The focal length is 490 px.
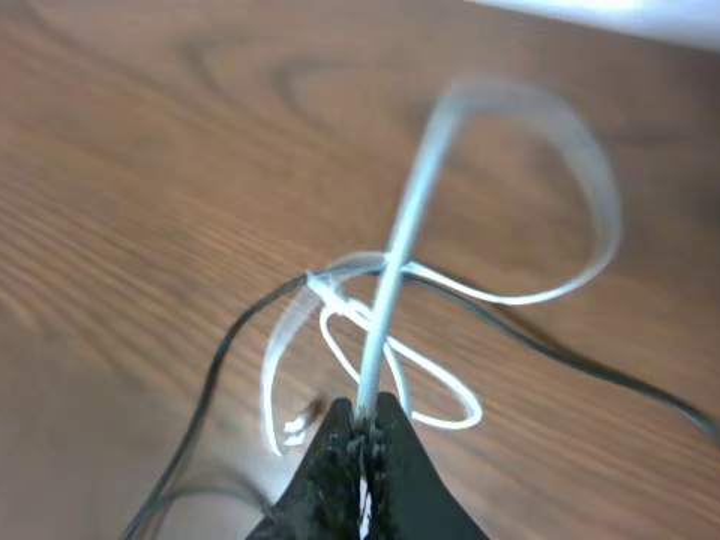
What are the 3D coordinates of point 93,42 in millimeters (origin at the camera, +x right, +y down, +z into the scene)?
(-229, -195, 410)

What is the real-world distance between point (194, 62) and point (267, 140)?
0.10m

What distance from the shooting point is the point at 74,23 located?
1.374ft

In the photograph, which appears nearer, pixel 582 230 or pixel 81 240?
pixel 582 230

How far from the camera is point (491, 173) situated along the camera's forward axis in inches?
12.42

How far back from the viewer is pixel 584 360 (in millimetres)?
283

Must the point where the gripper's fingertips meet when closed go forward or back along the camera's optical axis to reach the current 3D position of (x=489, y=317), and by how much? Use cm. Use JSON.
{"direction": "forward", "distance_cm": 20.4}

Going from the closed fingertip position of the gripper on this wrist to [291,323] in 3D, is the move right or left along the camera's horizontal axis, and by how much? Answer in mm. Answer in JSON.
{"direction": "left", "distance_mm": 43}

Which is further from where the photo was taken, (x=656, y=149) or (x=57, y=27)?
(x=57, y=27)

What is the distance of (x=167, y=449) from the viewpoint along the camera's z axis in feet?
1.06

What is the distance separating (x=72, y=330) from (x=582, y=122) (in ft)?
1.26

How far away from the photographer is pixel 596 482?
0.27 m

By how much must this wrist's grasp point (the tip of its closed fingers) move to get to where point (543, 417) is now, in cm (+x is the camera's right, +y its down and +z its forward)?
(10.8, 5.1, 18.7)

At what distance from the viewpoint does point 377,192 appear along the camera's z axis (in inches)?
12.97

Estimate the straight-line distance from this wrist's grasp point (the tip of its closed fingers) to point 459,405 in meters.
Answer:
0.21

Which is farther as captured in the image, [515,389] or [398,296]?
[398,296]

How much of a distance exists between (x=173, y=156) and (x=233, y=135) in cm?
5.1

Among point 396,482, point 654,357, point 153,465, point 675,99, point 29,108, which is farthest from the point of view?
point 29,108

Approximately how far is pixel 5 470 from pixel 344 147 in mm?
338

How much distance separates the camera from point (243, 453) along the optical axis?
1.027ft

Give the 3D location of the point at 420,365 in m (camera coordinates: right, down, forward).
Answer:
(0.037, 0.059, 0.302)

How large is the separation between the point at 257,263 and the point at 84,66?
245mm

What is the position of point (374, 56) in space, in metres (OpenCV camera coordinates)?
(0.010, -0.154, 0.349)

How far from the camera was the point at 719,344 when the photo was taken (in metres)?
0.27

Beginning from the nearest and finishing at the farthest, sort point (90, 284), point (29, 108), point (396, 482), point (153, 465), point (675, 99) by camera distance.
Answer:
point (396, 482) → point (675, 99) → point (153, 465) → point (90, 284) → point (29, 108)

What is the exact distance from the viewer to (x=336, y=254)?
327 millimetres

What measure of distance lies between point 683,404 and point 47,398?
16.37 inches
